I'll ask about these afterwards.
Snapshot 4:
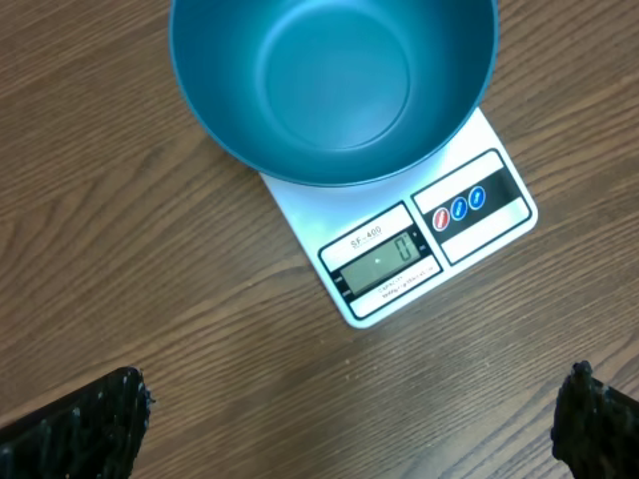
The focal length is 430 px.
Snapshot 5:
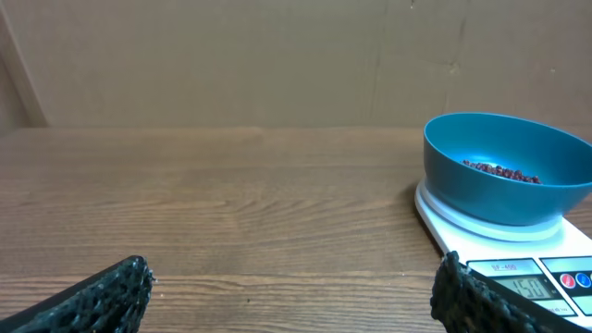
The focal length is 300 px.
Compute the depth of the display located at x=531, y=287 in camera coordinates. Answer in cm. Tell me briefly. 26.3 centimetres.
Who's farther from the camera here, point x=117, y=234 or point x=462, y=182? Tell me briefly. Point x=117, y=234 is further.
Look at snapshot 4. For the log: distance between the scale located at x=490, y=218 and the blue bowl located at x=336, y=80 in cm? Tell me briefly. approx 13.8 centimetres
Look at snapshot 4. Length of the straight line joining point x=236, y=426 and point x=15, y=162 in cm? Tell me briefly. It's about 25.3 centimetres.
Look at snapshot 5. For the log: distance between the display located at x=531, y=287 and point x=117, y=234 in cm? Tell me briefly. Approximately 42.4 centimetres.
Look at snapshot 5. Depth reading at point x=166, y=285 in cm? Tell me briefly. 28.6 centimetres.
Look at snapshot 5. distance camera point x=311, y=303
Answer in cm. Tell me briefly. Somewhere near 27.0 centimetres.
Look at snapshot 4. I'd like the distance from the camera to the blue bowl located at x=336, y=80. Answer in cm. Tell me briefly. It's about 28.2 centimetres away.
